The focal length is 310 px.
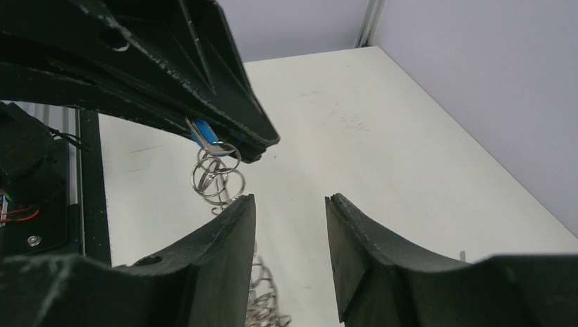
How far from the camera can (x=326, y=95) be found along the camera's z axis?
2.226 ft

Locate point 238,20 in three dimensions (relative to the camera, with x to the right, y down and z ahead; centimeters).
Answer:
(-11.6, -32.8, 69.8)

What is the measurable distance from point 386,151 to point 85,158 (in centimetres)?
53.1

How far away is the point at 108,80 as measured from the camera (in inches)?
4.78

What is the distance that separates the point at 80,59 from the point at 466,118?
2.357ft

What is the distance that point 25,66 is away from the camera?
0.350 ft

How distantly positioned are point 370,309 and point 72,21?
0.125 meters

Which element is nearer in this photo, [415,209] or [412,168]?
[415,209]

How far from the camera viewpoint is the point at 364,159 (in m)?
0.571

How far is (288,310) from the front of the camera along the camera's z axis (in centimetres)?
38.8

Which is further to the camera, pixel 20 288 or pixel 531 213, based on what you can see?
pixel 531 213

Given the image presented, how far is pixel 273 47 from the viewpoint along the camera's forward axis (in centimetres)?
78.7

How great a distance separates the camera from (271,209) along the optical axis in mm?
479

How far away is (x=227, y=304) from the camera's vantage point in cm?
9.7

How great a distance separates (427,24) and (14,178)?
0.800m

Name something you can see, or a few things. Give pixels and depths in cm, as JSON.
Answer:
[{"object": "blue tag", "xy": [204, 132], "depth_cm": 13.9}]

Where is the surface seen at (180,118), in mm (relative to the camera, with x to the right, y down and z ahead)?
(-49, -20, 136)

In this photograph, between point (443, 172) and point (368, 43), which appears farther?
point (368, 43)
